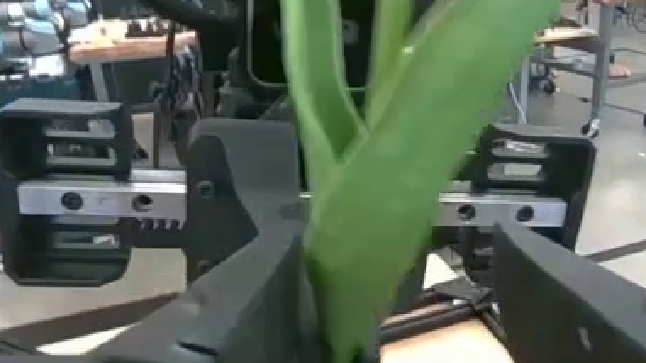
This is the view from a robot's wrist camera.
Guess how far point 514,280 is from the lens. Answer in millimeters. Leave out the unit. 95
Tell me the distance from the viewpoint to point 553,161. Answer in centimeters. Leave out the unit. 17.5
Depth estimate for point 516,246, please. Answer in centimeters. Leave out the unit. 9.4
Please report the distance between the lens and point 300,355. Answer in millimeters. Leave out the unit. 109
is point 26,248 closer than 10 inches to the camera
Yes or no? Yes
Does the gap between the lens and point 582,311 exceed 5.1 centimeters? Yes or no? Yes
